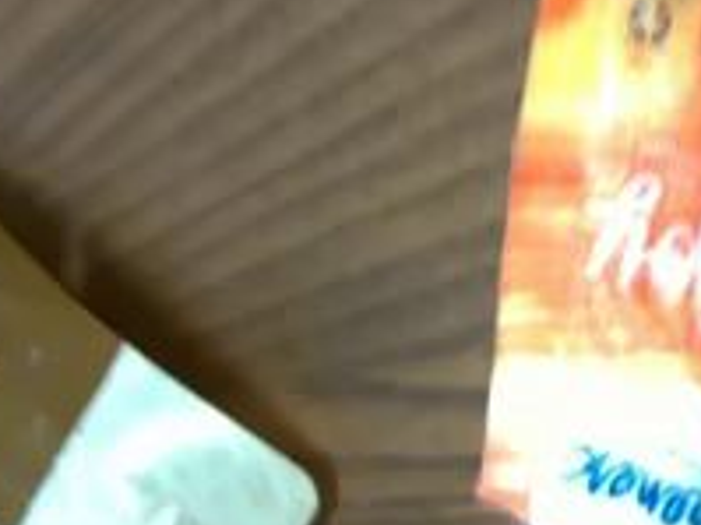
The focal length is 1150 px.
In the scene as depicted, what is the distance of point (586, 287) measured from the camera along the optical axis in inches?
4.91

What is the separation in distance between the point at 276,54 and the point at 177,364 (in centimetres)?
6.9

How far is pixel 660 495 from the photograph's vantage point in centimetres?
12.3

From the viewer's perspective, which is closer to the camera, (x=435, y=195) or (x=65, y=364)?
(x=435, y=195)

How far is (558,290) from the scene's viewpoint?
0.128 m

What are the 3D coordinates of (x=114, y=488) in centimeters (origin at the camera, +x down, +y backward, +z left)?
(4.1, -21.6, 4.1)

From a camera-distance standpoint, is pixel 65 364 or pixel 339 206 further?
pixel 65 364

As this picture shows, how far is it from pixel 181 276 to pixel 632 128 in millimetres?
125

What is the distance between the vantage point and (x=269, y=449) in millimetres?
206

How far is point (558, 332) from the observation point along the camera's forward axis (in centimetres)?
12.9

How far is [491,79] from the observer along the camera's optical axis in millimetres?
165

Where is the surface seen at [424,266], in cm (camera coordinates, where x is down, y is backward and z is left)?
(0.1, -18.2, -1.2)

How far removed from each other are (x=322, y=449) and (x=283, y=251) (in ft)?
0.118

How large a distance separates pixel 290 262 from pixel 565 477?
8.2cm

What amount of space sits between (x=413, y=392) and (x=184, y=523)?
5.2 cm

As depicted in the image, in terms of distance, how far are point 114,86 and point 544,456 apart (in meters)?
0.124

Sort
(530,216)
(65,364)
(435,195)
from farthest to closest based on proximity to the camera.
(65,364), (435,195), (530,216)

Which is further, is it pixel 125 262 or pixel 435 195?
pixel 125 262

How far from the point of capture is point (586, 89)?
120 mm

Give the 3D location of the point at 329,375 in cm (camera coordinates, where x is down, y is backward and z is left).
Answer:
(2.0, -20.3, 0.3)

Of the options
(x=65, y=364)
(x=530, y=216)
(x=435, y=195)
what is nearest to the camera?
(x=530, y=216)

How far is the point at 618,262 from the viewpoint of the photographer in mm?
120

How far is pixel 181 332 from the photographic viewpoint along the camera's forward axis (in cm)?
22.9
